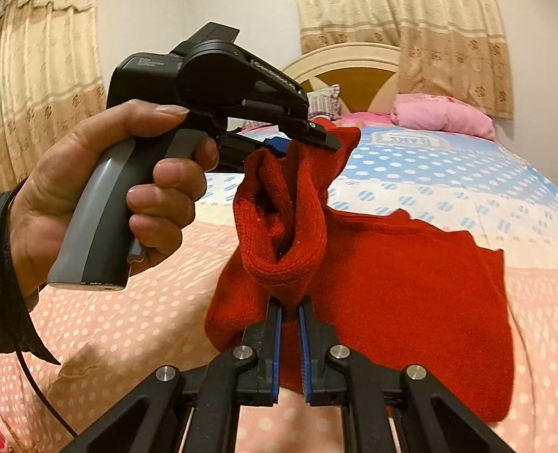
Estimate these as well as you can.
Input: Let me know the depth of pixel (477, 101). Tell me briefly.
Output: Measured from the camera, pixel (477, 101) is 107.5 cm away.
Input: Say the depth of the pink folded blanket at (442, 115). Use a full sentence.
Output: Seen from the camera, the pink folded blanket at (442, 115) lies at a depth of 92.8 cm.
Input: How far off is the headboard at (348, 68) from whoever took this picture? Use a full sentence.
Output: Looking through the camera, the headboard at (348, 68) is about 142.4 cm away.
Input: Would you say pixel (200, 114) lies more than 6 cm from where the camera is?
Output: Yep
Input: Depth order question: does pixel (306, 144) come after pixel (482, 139) going away from the camera?
Output: Nope
Input: Not the pixel distance, the real one: how far is the headboard at (348, 68) from the pink folded blanket at (442, 115)? Use a full sentence.
Output: The distance of the headboard at (348, 68) from the pink folded blanket at (442, 115) is about 80.4 cm.
